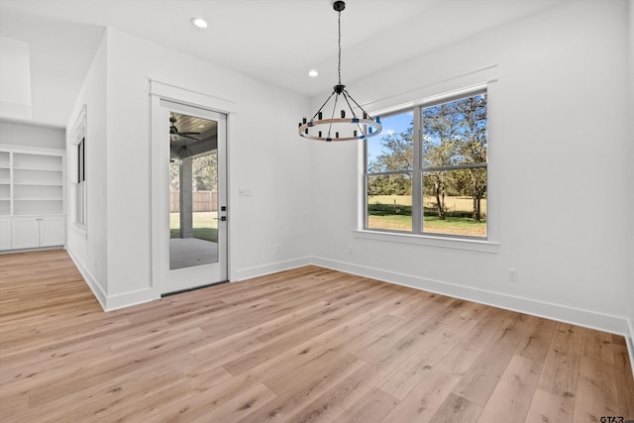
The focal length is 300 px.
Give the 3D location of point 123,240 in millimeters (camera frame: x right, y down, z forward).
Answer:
(-2153, 319, 3297)

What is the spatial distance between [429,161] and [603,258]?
200 centimetres

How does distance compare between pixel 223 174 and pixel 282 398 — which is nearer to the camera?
pixel 282 398

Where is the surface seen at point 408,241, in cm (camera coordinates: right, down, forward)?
(124, 40, 401)

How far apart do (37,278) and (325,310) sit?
451 centimetres

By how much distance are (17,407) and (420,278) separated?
376 cm

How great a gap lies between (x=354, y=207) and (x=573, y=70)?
9.59ft

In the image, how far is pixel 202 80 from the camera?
392 centimetres

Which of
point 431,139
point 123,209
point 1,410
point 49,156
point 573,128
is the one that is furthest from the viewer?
point 49,156

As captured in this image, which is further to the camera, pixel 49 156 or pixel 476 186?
pixel 49 156

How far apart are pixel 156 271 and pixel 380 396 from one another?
289 centimetres

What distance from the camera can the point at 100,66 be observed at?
3.45 metres

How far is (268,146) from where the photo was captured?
472 centimetres

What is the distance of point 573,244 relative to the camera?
2.80m

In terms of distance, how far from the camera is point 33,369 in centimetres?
206

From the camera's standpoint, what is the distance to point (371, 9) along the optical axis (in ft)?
9.54

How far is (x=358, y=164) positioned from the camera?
465 centimetres

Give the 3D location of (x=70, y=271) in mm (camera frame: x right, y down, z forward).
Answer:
(-4103, 1007, 4941)

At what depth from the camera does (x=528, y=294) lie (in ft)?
10.0

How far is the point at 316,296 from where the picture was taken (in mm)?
3611

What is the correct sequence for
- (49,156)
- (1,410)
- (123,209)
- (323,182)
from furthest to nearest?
(49,156)
(323,182)
(123,209)
(1,410)

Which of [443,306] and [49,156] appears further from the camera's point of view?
[49,156]

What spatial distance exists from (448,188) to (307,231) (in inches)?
96.7
